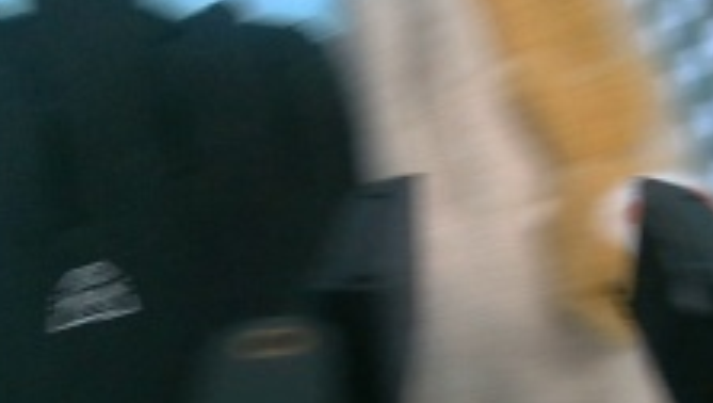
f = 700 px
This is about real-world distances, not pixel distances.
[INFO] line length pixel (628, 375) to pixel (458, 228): 5.0 centimetres
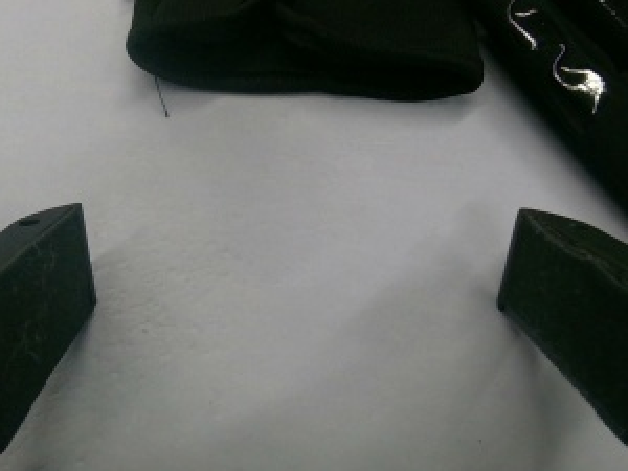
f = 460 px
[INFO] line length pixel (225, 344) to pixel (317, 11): 8.7 centimetres
